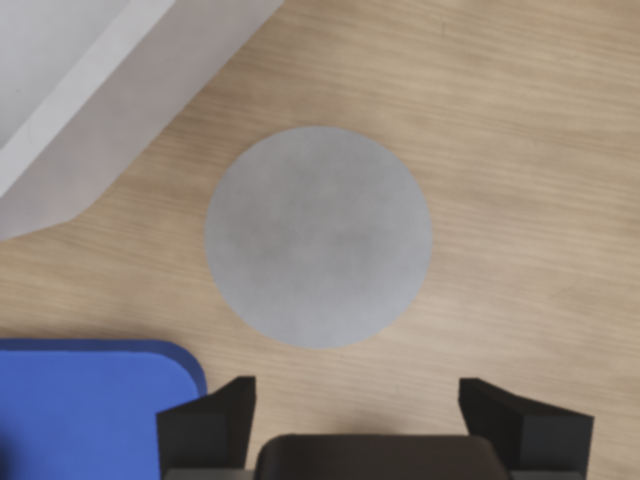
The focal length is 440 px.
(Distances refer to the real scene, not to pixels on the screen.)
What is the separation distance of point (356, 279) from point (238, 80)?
9.4cm

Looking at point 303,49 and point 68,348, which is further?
point 68,348

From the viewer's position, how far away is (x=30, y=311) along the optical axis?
200 millimetres

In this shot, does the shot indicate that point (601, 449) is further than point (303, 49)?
Yes

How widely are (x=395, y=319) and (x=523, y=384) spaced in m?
0.068

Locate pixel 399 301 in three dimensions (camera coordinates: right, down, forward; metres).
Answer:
(0.034, 0.027, 0.190)

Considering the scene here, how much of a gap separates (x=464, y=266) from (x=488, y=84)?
0.075 meters

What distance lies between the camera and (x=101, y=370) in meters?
0.202

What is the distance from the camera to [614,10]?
167 millimetres

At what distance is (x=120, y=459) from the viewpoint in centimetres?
21.2

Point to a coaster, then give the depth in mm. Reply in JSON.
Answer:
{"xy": [318, 236], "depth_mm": 184}

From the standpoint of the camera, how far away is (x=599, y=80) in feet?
0.565

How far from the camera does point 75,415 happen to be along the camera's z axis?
0.679 ft

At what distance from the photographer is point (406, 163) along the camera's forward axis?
7.12 inches

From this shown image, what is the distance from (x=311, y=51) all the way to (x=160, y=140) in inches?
2.79

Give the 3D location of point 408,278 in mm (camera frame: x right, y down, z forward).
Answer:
(37, 16, 187)

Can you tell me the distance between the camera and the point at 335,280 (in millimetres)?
188
